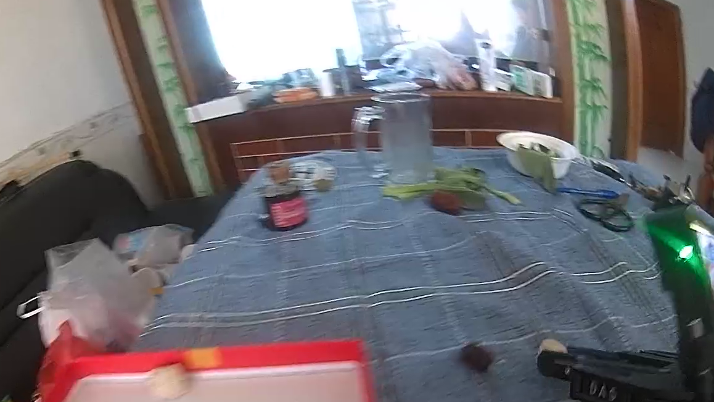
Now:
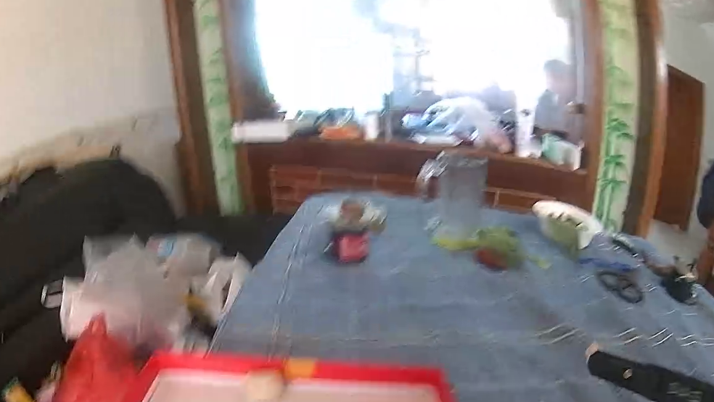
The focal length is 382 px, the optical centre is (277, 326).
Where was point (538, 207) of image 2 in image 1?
[505, 139]
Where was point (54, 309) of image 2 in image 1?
[32, 320]
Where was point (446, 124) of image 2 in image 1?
[406, 70]
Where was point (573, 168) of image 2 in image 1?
[546, 97]
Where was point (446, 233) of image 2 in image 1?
[398, 180]
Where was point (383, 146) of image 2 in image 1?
[342, 101]
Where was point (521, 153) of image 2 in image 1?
[487, 88]
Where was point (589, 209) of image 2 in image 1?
[569, 137]
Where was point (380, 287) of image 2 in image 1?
[317, 251]
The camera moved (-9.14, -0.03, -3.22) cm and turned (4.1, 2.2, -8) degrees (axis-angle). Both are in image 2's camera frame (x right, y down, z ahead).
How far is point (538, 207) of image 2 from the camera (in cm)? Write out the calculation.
In image 1: (505, 139)
Lens distortion: too large to triangulate
Depth by eye ≈ 58.1 cm
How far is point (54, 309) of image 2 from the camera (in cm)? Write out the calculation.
In image 1: (32, 320)
Lens distortion: too large to triangulate
Depth by eye ≈ 86.9 cm
